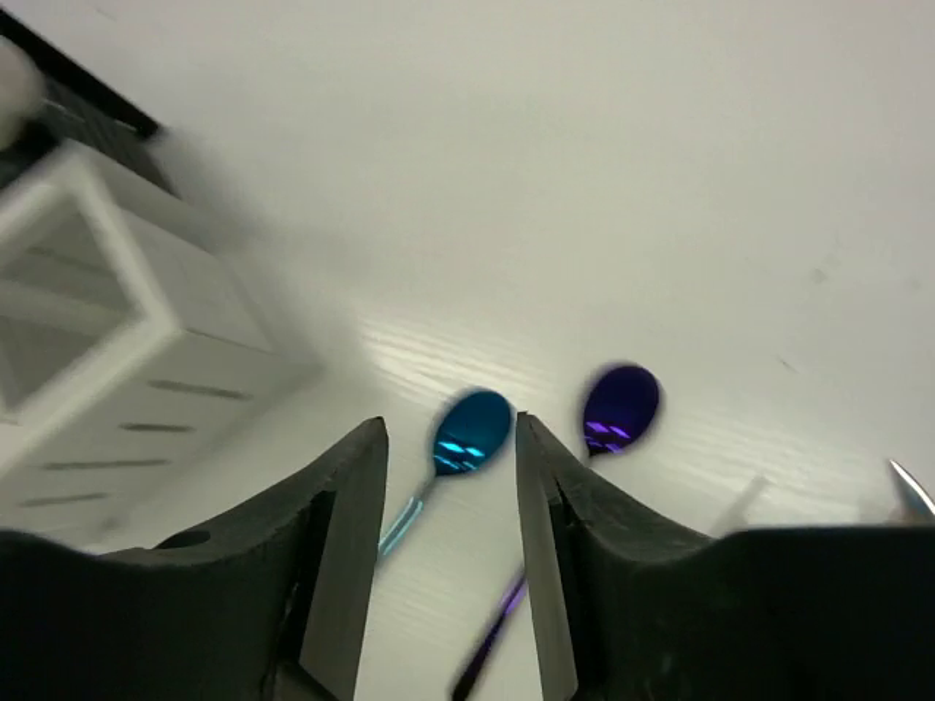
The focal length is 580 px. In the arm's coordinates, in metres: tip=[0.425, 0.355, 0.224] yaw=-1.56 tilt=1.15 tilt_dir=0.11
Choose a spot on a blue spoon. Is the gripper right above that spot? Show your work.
Blue spoon: at (472, 431)
Where the gripper would land: (535, 474)
Gap right in the picture ~ -0.033 m
Gap up in the picture ~ 0.023 m
Picture right, in the arm's axes = (cos(yaw), sin(yaw)) = (cos(-1.56), sin(-1.56)) = (0.011, -1.000)
Picture up, in the arm's axes = (-sin(yaw), cos(yaw)) = (1.000, 0.011)
Move = gap right * picture right + gap up * picture up = -0.033 * (0.011, -1.000) + 0.023 * (1.000, 0.011) = (0.023, 0.033) m
New position = tip + move = (0.425, 0.355) + (0.023, 0.033) = (0.448, 0.388) m
Distance to move = sqrt(0.023**2 + 0.033**2) = 0.040 m
Lined up (within 0.02 m)? 0.040 >= 0.02, so no
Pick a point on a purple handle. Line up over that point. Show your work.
Purple handle: at (472, 671)
Where the gripper would land: (535, 474)
Gap right in the picture ~ -0.039 m
Gap up in the picture ~ -0.105 m
Picture right, in the arm's axes = (cos(yaw), sin(yaw)) = (cos(-1.56), sin(-1.56)) = (0.011, -1.000)
Picture up, in the arm's axes = (-sin(yaw), cos(yaw)) = (1.000, 0.011)
Move = gap right * picture right + gap up * picture up = -0.039 * (0.011, -1.000) + (-0.105) * (1.000, 0.011) = (-0.105, 0.038) m
New position = tip + move = (0.425, 0.355) + (-0.105, 0.038) = (0.320, 0.393) m
Distance to move = sqrt((-0.105)**2 + 0.038**2) = 0.112 m
Already lined up (within 0.02 m)? 0.112 >= 0.02, so no
